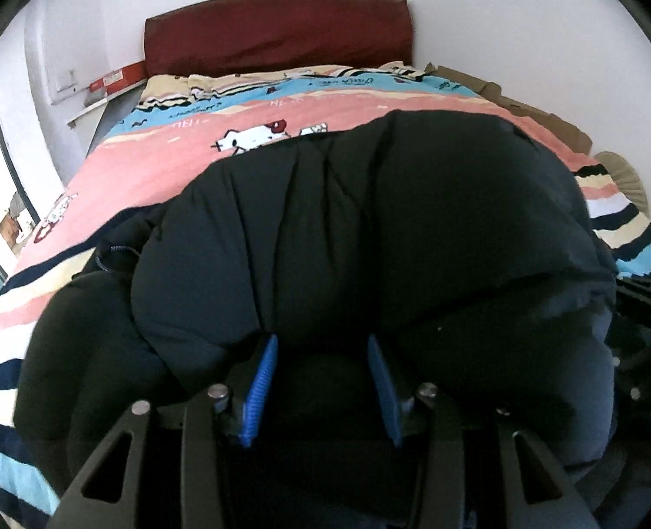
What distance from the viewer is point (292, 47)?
1020 millimetres

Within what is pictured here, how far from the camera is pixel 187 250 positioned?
0.374 feet

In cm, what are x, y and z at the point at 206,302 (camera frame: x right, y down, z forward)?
(-5.3, 1.7, 11.0)

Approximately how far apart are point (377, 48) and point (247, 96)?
36.06 inches

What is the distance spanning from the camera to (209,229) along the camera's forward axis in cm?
11.8

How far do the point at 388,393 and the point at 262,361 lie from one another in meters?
0.05

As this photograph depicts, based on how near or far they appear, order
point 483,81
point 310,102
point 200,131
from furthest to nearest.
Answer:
point 483,81
point 310,102
point 200,131

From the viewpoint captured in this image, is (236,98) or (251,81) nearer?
(236,98)

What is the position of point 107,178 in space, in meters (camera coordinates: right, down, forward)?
(-0.433, -0.175, 0.378)

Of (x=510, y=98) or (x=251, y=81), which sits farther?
(x=251, y=81)

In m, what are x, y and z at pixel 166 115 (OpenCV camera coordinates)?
(-0.560, -0.533, 0.710)

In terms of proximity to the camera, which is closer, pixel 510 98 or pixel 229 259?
pixel 229 259

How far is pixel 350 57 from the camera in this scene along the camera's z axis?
3.681 feet

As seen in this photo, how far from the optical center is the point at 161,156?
0.41m

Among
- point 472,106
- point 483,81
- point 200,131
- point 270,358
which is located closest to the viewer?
point 270,358

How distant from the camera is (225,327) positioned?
110mm

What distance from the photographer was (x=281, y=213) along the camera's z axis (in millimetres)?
124

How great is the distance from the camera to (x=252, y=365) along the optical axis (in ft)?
0.29

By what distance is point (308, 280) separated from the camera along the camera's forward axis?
0.12 metres

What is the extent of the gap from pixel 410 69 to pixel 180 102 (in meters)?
1.09

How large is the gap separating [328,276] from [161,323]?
0.08m

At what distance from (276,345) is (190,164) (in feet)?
1.21

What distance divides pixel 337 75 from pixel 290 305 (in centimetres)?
126.5
